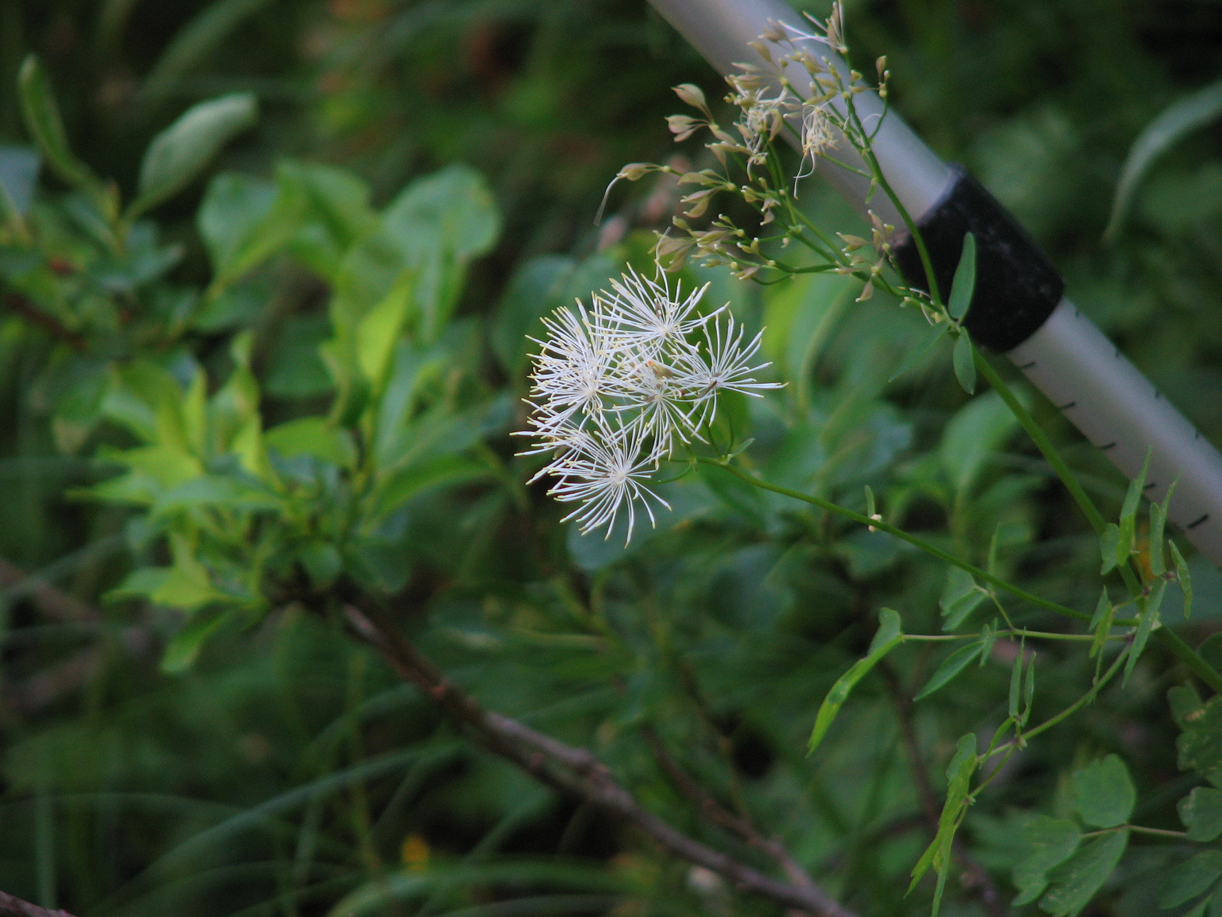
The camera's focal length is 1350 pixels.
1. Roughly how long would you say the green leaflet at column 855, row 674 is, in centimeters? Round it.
about 3 cm
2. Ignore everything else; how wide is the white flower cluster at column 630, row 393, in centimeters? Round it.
about 4 cm
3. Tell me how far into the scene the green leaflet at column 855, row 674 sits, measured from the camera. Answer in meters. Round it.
about 0.21 m
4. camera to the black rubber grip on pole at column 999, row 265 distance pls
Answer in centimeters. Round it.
about 24 cm
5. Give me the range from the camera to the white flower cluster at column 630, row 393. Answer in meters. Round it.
about 0.22 m
